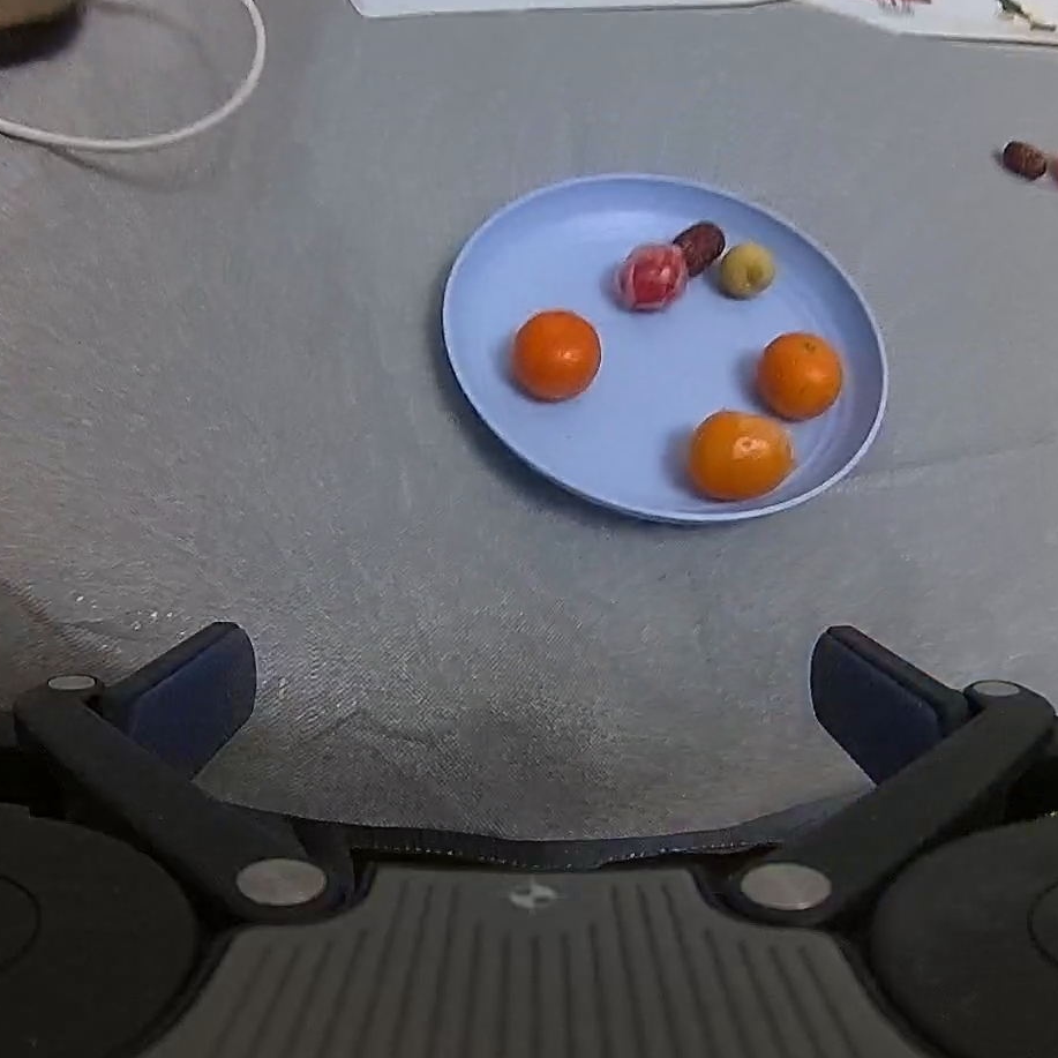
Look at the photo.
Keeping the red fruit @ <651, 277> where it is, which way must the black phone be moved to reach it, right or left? right
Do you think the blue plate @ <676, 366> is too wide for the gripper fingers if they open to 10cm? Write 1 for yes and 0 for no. 1
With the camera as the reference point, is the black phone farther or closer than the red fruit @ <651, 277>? closer
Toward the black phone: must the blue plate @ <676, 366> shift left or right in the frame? left
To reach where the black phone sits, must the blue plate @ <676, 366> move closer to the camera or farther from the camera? closer
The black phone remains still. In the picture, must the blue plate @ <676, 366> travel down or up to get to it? up
